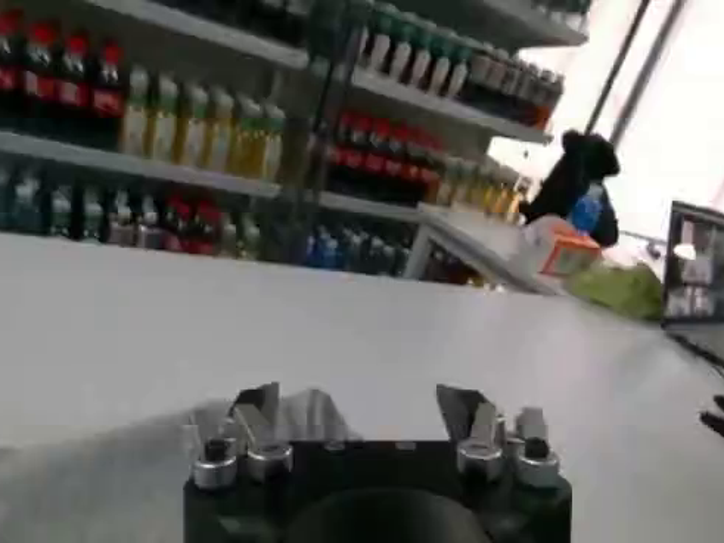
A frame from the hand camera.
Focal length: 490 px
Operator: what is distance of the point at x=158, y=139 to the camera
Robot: Approximately 1198 mm.
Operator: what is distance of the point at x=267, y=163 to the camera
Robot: Approximately 1353 mm.
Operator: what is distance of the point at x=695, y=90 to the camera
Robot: Approximately 3010 mm.
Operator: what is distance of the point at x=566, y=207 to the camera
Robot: Approximately 1532 mm.
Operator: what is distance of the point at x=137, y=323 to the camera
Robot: Approximately 424 mm.
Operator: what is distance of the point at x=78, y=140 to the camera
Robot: Approximately 1121 mm.
